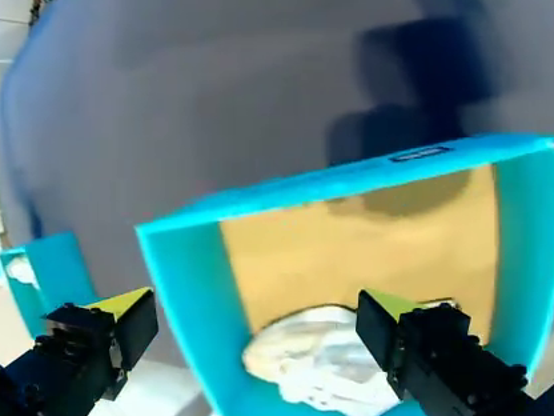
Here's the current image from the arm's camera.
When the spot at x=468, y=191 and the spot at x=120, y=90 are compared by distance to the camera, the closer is the spot at x=468, y=191.
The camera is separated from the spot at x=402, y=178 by 7 inches.
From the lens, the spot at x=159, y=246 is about 10 inches away.
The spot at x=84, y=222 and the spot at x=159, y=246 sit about 15 inches from each other.
